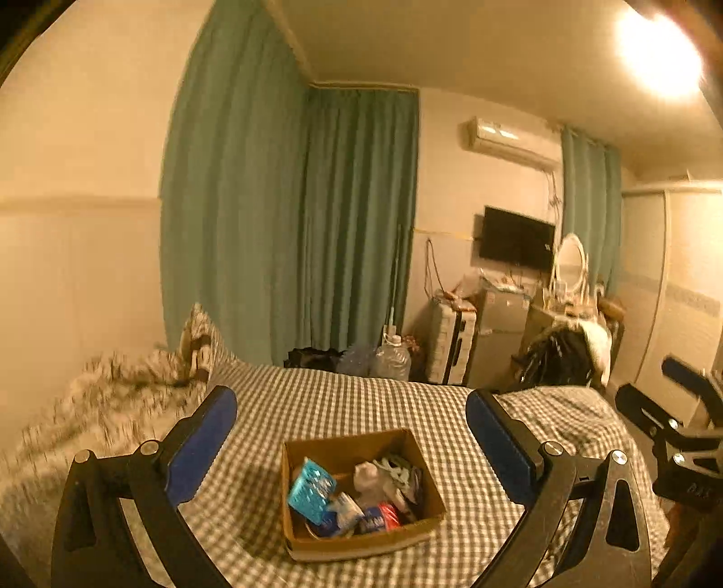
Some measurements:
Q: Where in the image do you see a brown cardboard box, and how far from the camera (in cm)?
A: 420,536, 28.4cm
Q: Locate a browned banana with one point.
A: Browned banana not visible.
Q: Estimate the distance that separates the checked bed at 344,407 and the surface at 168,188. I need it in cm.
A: 82.3cm.
